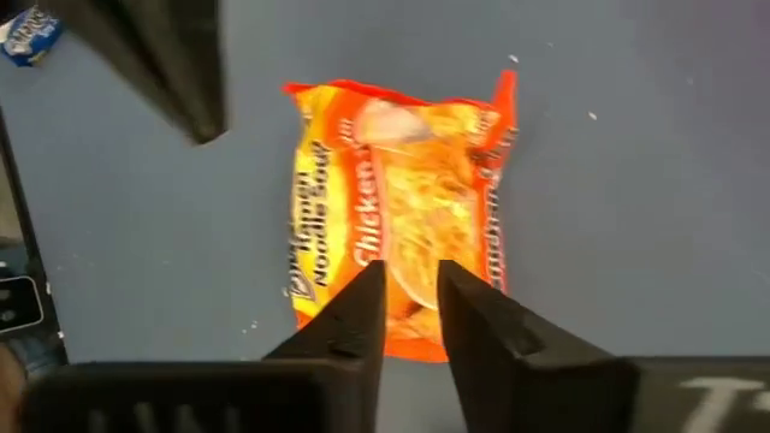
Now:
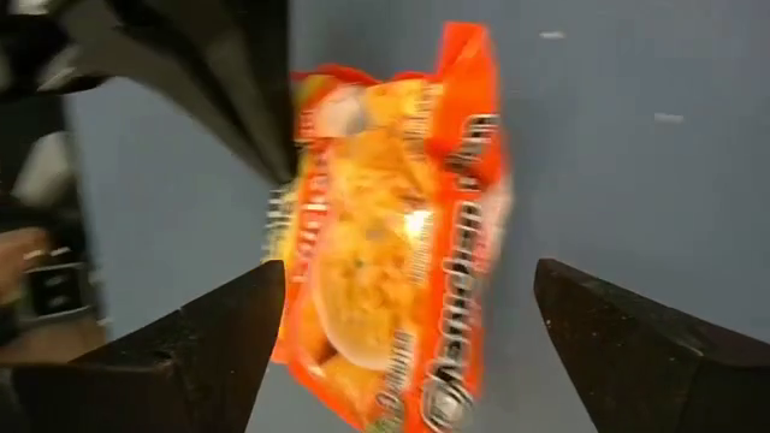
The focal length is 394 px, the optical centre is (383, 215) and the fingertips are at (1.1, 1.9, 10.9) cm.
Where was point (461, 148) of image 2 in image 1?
[491, 151]
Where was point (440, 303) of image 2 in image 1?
[485, 258]
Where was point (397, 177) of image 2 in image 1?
[447, 175]
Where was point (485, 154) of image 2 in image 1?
[503, 153]
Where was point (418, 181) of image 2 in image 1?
[462, 176]
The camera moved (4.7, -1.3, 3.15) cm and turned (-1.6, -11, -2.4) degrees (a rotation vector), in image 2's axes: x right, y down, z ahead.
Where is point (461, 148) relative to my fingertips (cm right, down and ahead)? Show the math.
In image 1: (491, 151)
Lens distortion: small
With the camera's turn undone = (491, 151) rotated by (1.6, 11, 2.4) degrees = (582, 141)
Parallax in x = 582 − 461 = 121 px
Pixels from centre = 582 − 383 = 199 px
Depth = (focal length × move right − pixels from centre × move ahead) / parallax = (394 × 4.7 − 199 × 3.15) / 121 = (1851.8 − 626.85) / 121 = 1224.95 / 121 = 10.1 cm
Right of the camera = (x − centre x) × depth / focal length = (461 − 383) × 10.1 / 394 = 2.0 cm
Down from the camera = (y − centre y) × depth / focal length = (148 − 215) × 10.1 / 394 = -1.7 cm
Offset = (right, down, depth) − fingertips = (2.0, -1.7, 10.1) − (1.1, 1.9, 10.9) = (0.9, -3.6, -0.8) cm
Between the fingers? no
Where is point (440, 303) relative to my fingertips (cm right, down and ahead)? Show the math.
In image 1: (485, 258)
Lens distortion: small
With the camera's turn undone = (485, 258) rotated by (1.6, 11, 2.4) degrees = (569, 256)
Parallax in x = 569 − 440 = 129 px
Pixels from centre = 569 − 383 = 186 px
Depth = (focal length × move right − pixels from centre × move ahead) / parallax = (394 × 4.7 − 186 × 3.15) / 129 = (1851.8 − 585.9) / 129 = 1265.9 / 129 = 9.8 cm
Right of the camera = (x − centre x) × depth / focal length = (440 − 383) × 9.8 / 394 = 1.4 cm
Down from the camera = (y − centre y) × depth / focal length = (303 − 215) × 9.8 / 394 = 2.2 cm
Offset = (right, down, depth) − fingertips = (1.4, 2.2, 9.8) − (1.1, 1.9, 10.9) = (0.3, 0.3, -1.1) cm
Between the fingers? yes
